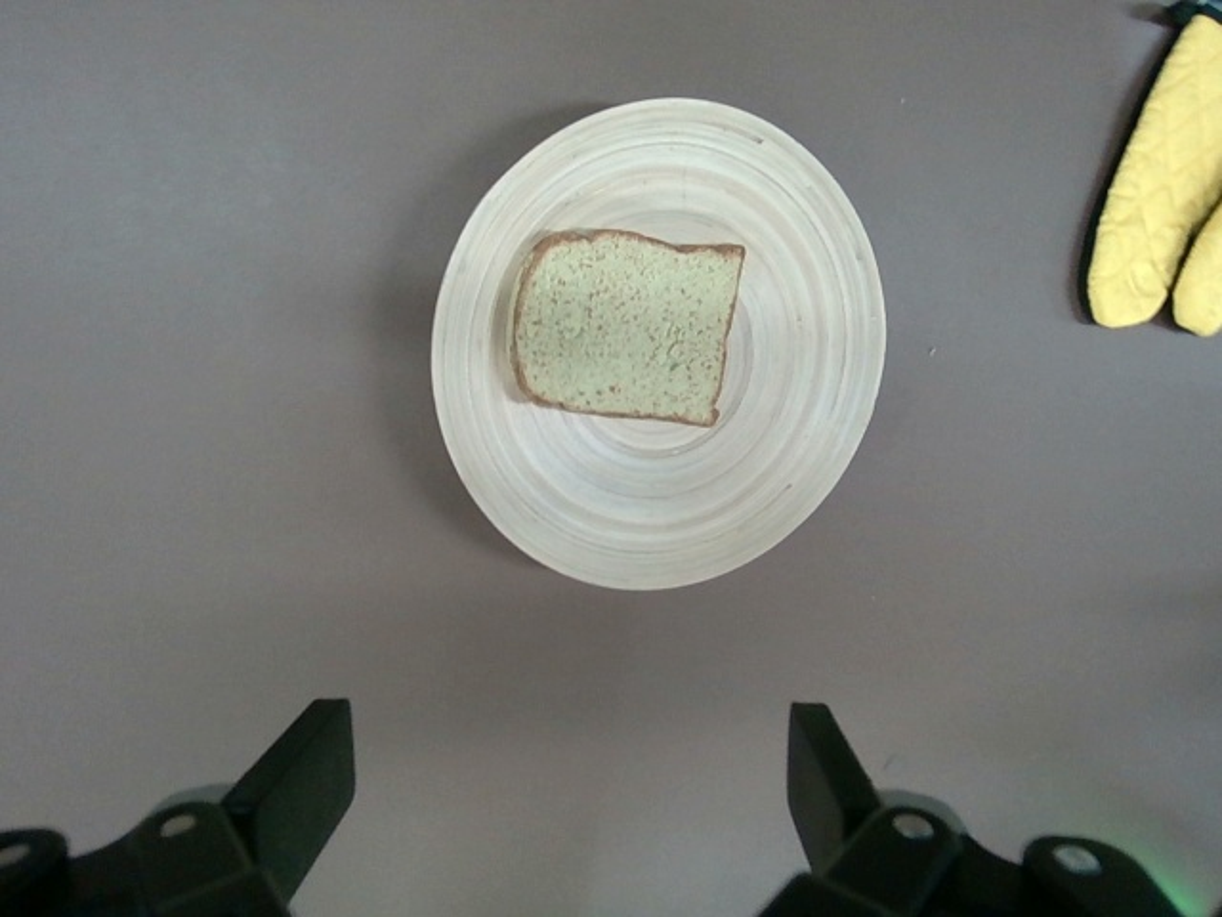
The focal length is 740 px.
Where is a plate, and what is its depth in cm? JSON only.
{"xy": [625, 505], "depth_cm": 49.5}
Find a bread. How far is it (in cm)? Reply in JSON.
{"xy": [621, 314], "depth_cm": 44.2}
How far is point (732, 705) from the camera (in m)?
0.598
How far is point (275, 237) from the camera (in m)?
0.405
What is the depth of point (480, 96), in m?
0.421
